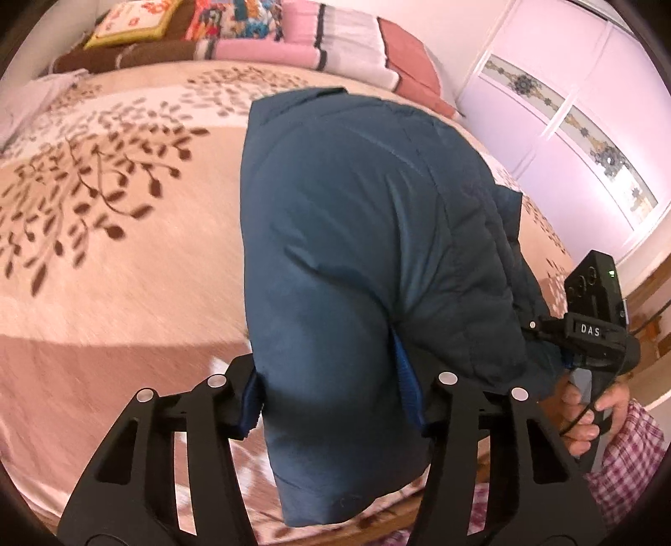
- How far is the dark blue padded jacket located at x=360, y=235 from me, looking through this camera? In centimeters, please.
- Depth: 10.3 cm.
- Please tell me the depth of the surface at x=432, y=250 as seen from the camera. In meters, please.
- Its depth is about 0.115 m.
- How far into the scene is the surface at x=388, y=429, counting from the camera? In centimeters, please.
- 8.9 cm.
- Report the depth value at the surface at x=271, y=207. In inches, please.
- 4.4 in from the camera.
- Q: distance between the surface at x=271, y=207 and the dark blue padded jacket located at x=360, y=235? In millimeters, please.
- I'd say 42 mm.
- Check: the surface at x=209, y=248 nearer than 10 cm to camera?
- no
